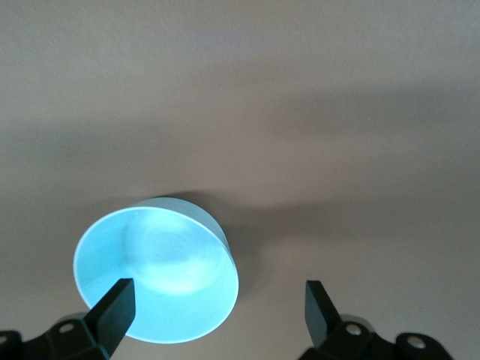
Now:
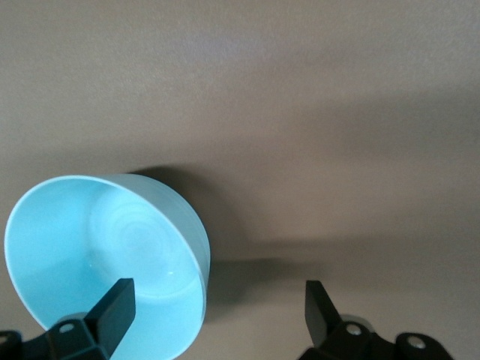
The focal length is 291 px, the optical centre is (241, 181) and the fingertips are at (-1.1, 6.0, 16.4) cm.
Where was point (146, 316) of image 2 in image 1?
[179, 303]
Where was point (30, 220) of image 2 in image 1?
[88, 248]
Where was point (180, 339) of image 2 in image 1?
[212, 317]
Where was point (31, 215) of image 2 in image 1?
[89, 245]
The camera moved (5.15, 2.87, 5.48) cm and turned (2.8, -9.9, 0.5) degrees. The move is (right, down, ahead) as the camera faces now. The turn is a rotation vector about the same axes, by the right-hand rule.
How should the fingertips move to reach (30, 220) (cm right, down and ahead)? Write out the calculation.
Match in image 1: (88, 248)
Lens distortion: small
Corrected for the turn = (88, 248) rotated by (-2.8, 9.9, -0.5) degrees = (147, 259)
Shift in x = 147 - 30 = 117 px
Pixels from centre = 147 - 241 = -94 px
Depth = (focal length · move right - pixels from centre · move ahead) / shift = (291 · 5.15 - (-94) · 5.48) / 117 = (1498.65 - (-515.12)) / 117 = 2013.77 / 117 = 17.2 cm
Right of the camera ≈ -12.6 cm
Down from the camera ≈ 2.4 cm
Offset = (right, down, depth) - fingertips = (-12.6, 2.4, 17.2) - (-1.1, 6.0, 16.4) = (-11.5, -3.6, 0.8) cm
Is that point where the fingertips would close? no
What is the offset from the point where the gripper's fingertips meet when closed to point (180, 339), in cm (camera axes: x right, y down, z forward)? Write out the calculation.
Match in image 1: (212, 317)
Lens distortion: small
Corrected for the turn = (212, 317) rotated by (-2.8, 9.9, -0.5) degrees = (264, 335)
Shift in x = 264 - 180 = 84 px
Pixels from centre = 264 - 241 = 23 px
Depth = (focal length · move right - pixels from centre · move ahead) / shift = (291 · 5.15 - 23 · 5.48) / 84 = (1498.65 - 126.04) / 84 = 1372.61 / 84 = 16.3 cm
Right of the camera ≈ -3.5 cm
Down from the camera ≈ 9.0 cm
Offset = (right, down, depth) - fingertips = (-3.5, 9.0, 16.3) - (-1.1, 6.0, 16.4) = (-2.4, 3.0, -0.1) cm
Is that point where the fingertips would close? no
